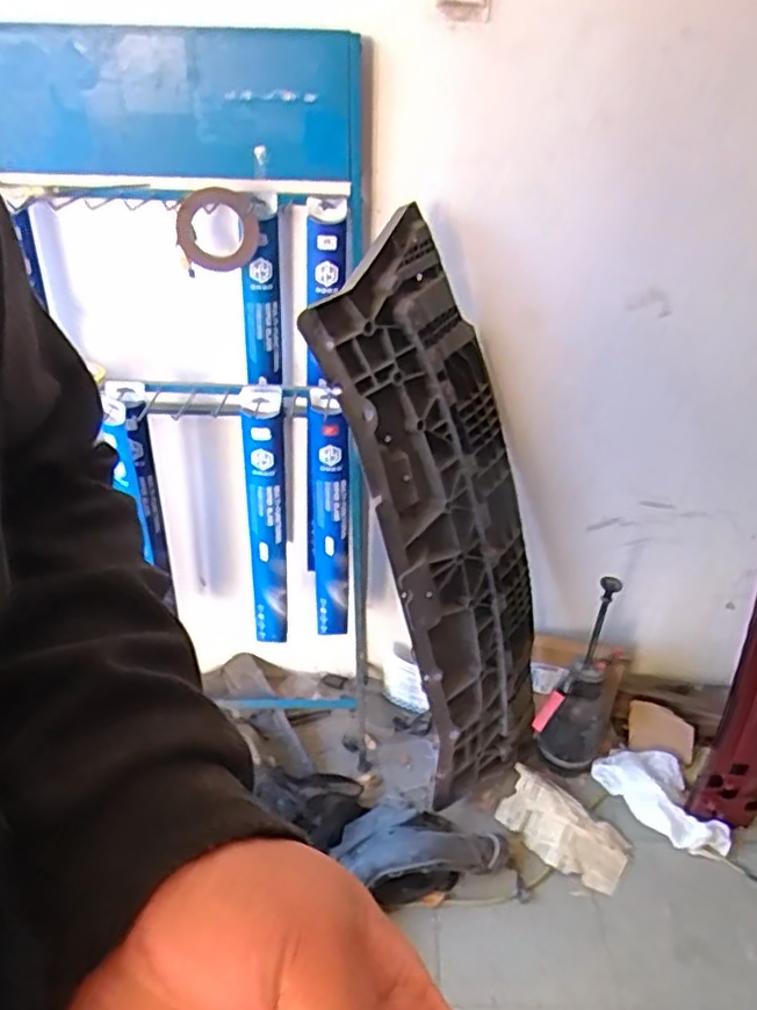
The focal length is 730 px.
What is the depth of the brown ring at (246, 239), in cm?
113.1
